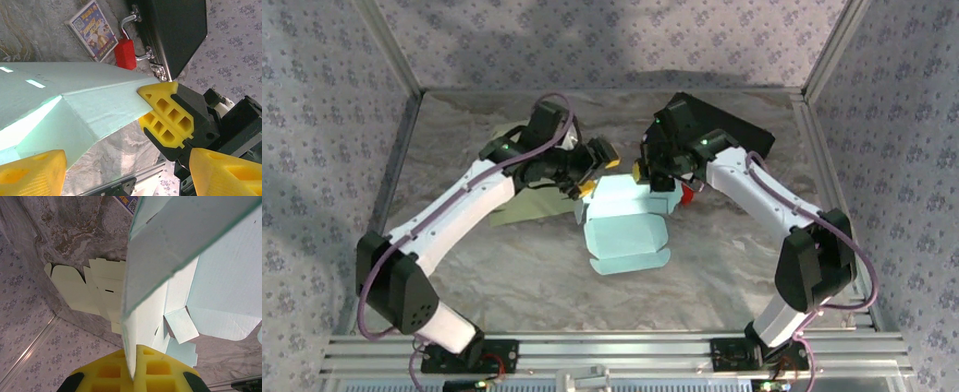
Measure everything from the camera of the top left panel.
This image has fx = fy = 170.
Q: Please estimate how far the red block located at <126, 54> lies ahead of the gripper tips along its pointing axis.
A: It's 10 inches.
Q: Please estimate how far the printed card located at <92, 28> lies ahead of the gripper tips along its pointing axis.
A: It's 9 inches.
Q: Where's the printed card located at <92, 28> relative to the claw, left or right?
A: Left, no doubt.
